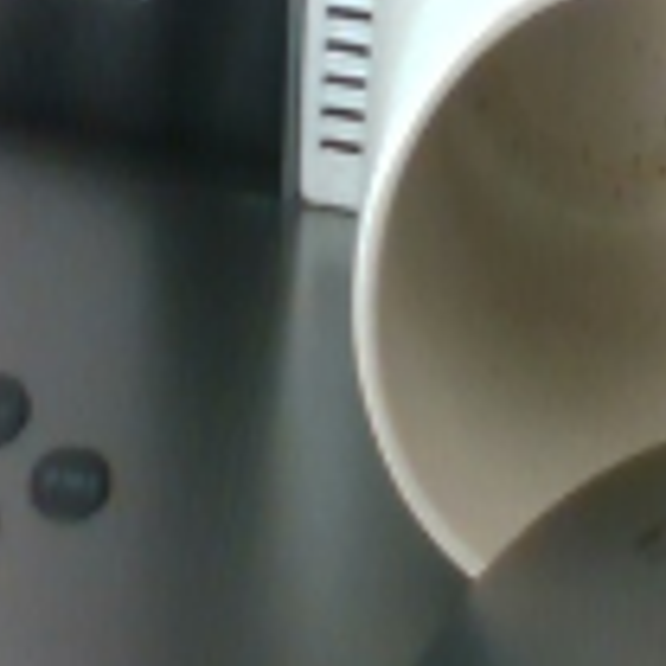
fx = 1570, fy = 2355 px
How much distance separates the camera from pixel 361,656? (in inches) Just the number. Answer: 11.1
I want to know how far pixel 393,342 is from the camera. (in inches) Just the number. Answer: 10.5
Where along the depth axis is pixel 291,73, counting from the camera? (in inches) Just the number. Answer: 13.7
